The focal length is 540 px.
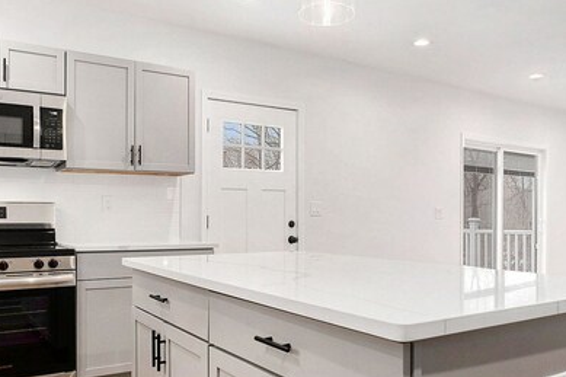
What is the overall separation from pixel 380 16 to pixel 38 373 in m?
3.39

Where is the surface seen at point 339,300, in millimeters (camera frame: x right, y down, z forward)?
(128, 256, 1224)

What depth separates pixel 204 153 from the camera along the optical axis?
4.31 m

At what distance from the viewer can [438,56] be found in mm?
5161

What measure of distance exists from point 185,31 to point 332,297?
11.4 feet

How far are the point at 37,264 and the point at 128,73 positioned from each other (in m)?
1.43

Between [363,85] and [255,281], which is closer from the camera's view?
[255,281]

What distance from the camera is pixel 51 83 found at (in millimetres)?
3350

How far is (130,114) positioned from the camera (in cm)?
363

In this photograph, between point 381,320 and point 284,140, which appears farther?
point 284,140

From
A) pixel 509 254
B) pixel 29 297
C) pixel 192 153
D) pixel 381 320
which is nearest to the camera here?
pixel 381 320

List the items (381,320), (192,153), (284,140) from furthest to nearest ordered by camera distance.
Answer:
(284,140) → (192,153) → (381,320)

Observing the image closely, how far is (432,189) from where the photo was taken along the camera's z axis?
6063 millimetres

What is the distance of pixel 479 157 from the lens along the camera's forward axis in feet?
22.0

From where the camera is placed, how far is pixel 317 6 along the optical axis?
2.09 m

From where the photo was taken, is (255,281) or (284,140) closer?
(255,281)

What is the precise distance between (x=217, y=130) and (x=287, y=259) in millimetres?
2310

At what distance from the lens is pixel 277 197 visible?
185 inches

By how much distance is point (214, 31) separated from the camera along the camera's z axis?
4387 millimetres

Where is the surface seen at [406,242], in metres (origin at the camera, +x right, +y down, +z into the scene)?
(1.30, 0.58, 5.77)

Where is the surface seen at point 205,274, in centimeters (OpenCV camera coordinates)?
(-26, 28, 175)

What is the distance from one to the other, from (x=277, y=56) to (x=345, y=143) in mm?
1088

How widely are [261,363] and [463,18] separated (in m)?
3.57
